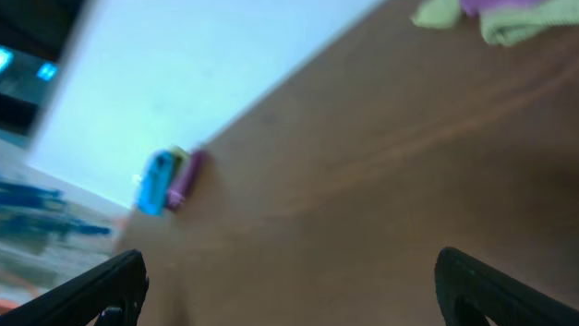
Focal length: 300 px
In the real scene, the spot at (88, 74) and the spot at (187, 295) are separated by 585 mm, point to point.
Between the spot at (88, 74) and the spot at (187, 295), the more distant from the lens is the spot at (88, 74).
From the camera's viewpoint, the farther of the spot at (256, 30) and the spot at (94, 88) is the spot at (94, 88).
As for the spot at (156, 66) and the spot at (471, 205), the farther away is the spot at (156, 66).
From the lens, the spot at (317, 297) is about 292 mm away.
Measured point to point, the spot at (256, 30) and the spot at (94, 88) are 455 mm apart.
